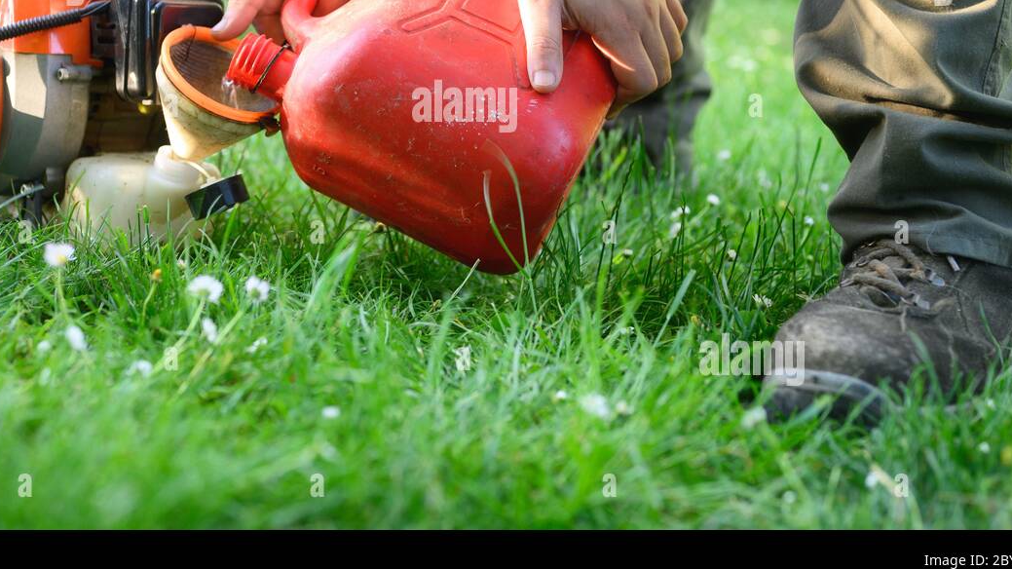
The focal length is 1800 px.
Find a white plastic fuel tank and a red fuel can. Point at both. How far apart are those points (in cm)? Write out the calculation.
White plastic fuel tank: pixel (135, 193), depth ≈ 141.3 cm
Red fuel can: pixel (433, 88), depth ≈ 127.9 cm
Difference across the image ≈ 24.8 cm
Depth difference = 141.3 - 127.9 = 13.4 cm
Straight-line distance = √(difference across the image² + depth difference²) = √(24.8² + 13.4²) = 28.2 cm
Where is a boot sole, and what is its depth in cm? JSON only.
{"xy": [855, 388], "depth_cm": 122.5}
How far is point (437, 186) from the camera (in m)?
1.30
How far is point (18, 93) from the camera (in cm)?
142.8
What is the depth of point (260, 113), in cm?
135.5
